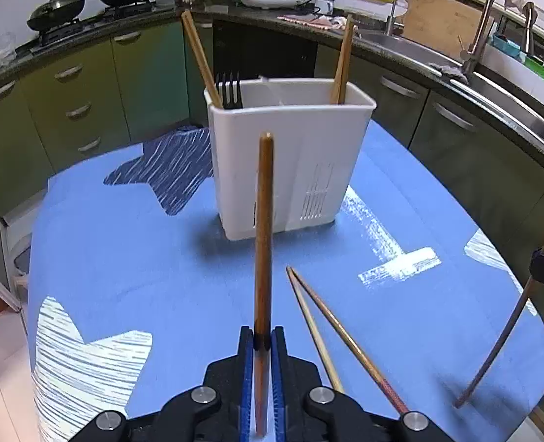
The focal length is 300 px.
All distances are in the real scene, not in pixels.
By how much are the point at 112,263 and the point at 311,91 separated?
0.918 ft

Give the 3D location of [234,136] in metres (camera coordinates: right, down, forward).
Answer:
(-0.029, -0.067, 0.232)

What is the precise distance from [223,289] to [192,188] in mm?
161

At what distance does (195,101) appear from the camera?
1669 mm

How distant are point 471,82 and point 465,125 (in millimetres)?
259

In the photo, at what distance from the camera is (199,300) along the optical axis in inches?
11.12

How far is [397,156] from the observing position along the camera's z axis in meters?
0.49

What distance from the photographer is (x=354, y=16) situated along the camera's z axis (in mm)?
1195

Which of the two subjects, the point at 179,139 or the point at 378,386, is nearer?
the point at 378,386

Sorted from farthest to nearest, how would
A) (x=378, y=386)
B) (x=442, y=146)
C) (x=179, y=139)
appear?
(x=442, y=146)
(x=179, y=139)
(x=378, y=386)

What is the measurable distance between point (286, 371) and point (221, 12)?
1.51m

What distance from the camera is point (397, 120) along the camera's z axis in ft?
2.73

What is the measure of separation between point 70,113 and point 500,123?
172.4cm

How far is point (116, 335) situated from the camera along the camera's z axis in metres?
0.25

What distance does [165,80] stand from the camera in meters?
1.52

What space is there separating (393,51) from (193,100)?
1.24 metres

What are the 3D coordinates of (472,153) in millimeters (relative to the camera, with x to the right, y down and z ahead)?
(546, -203, 683)

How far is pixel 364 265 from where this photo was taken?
1.072 feet

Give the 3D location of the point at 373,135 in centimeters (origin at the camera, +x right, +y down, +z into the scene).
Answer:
(18.9, -16.5, 53.4)

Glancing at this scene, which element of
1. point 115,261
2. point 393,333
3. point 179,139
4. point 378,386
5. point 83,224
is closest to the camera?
point 378,386

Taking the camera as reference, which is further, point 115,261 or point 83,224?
point 83,224

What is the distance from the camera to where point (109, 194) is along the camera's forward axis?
381 millimetres

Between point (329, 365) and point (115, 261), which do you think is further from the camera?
point (115, 261)
